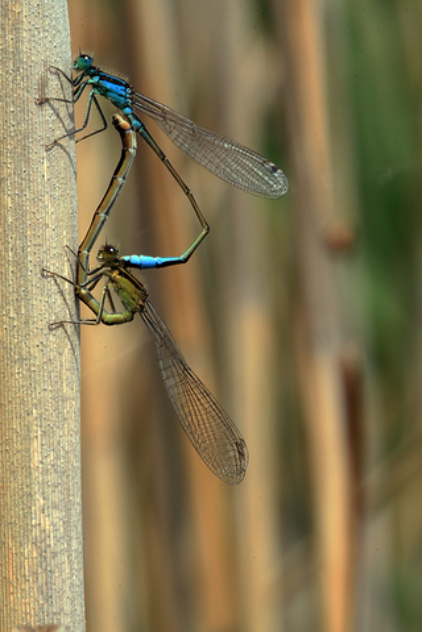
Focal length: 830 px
Prompt: I'd like the distance from the camera to the damselfly near column 170, row 358.
Response: In camera coordinates, the damselfly near column 170, row 358 has a depth of 0.077 m.

Prompt: Which is nearest the camera out of pixel column 65, row 231 and pixel column 375, row 424?
Response: Between pixel column 65, row 231 and pixel column 375, row 424, the one that comes first in depth is pixel column 65, row 231.

Prompt: Of pixel column 177, row 58 and pixel column 19, row 349, which is a longer way from the camera?
Response: Of pixel column 177, row 58 and pixel column 19, row 349, the one sitting further away is pixel column 177, row 58.

